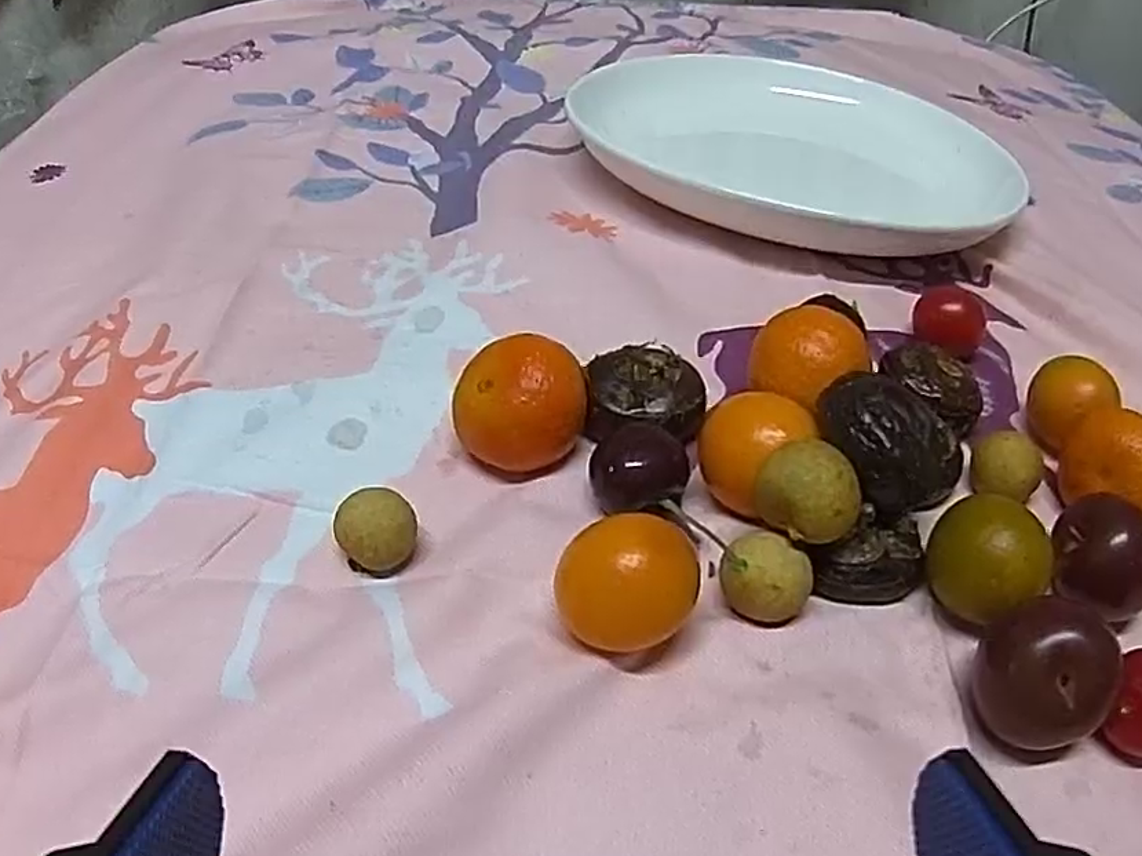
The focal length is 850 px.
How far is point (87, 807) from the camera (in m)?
0.18
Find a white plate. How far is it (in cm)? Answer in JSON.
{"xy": [772, 149], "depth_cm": 44.9}
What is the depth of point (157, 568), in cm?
23.3
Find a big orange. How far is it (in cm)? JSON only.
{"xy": [520, 399], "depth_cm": 25.1}
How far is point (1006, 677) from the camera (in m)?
0.19
